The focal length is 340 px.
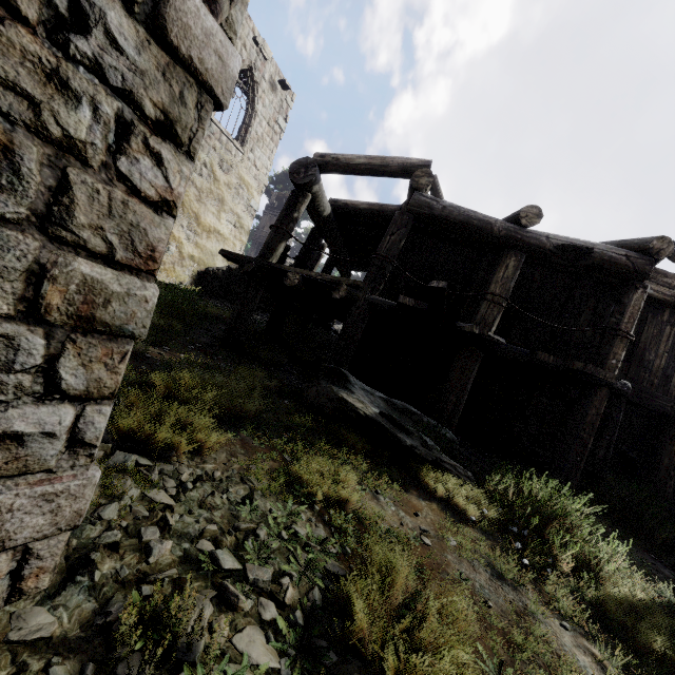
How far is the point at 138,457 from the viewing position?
8.95 feet

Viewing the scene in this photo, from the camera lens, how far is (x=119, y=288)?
1575mm

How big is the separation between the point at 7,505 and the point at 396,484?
377cm

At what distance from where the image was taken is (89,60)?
1306mm

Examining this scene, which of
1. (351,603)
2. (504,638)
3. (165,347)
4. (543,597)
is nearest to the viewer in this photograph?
(351,603)

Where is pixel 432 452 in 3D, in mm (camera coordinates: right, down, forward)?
(1424, 1723, 5035)

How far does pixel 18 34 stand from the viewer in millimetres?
1130

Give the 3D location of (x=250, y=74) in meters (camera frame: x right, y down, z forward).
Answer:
(-3.60, -10.88, 13.95)

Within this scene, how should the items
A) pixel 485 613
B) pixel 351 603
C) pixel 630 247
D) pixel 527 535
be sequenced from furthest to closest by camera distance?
pixel 630 247, pixel 527 535, pixel 485 613, pixel 351 603

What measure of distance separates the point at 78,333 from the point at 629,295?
8.04 meters

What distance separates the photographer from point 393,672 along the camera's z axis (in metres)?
1.79

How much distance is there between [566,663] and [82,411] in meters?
3.85

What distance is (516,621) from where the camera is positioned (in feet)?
9.30

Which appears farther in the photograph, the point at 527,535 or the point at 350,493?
the point at 527,535

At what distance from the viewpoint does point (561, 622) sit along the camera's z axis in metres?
3.05

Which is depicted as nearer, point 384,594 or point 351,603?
point 351,603

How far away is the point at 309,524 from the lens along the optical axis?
2.90 meters

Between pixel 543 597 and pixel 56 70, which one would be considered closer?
pixel 56 70

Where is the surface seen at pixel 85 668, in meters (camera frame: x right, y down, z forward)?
(-1.06, 1.39, 1.42)

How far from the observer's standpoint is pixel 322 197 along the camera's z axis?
7.92 m

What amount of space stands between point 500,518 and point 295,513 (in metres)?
3.16

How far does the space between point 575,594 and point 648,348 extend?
713cm

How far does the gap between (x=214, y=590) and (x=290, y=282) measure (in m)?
5.27
